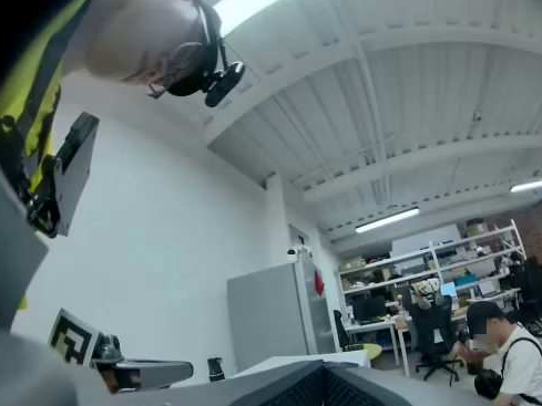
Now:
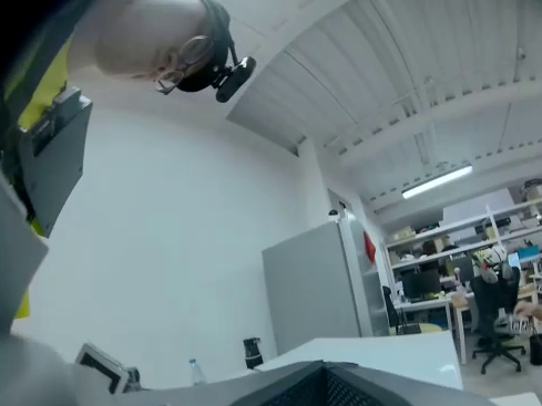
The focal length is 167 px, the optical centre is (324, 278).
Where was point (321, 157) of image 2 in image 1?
[287, 193]
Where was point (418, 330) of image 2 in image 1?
[361, 350]
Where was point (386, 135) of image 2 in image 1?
[346, 179]
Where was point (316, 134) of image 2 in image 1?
[285, 172]
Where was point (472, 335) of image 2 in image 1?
[413, 352]
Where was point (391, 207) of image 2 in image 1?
[346, 238]
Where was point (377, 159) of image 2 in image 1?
[336, 197]
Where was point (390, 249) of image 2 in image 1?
[343, 276]
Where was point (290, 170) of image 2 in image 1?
[257, 203]
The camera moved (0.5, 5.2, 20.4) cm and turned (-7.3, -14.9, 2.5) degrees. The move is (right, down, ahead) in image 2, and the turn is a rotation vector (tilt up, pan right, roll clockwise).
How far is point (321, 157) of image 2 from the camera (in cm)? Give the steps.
In image 1: (287, 193)
Lens distortion: too large to triangulate
Estimated depth ≈ 158.3 cm
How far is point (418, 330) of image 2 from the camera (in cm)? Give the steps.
In image 1: (361, 350)
Lens distortion: too large to triangulate
Estimated depth ≈ 122.0 cm
